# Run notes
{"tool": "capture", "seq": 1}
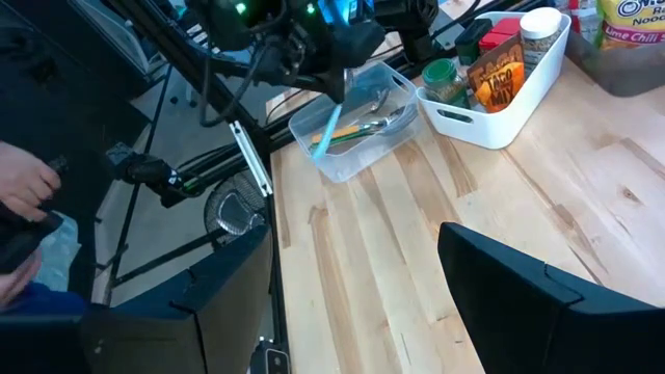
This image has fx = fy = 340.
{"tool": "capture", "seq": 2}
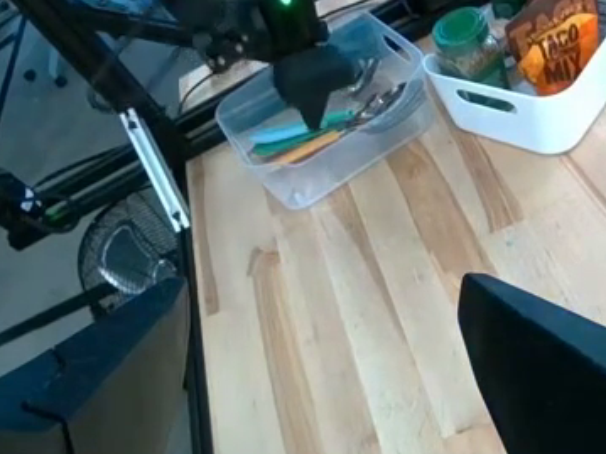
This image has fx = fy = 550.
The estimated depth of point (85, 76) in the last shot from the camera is 23 inches.
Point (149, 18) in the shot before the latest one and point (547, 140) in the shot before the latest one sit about 23 inches from each other.
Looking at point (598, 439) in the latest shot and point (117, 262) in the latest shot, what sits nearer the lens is point (598, 439) in the latest shot.
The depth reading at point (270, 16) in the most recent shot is 17 inches.
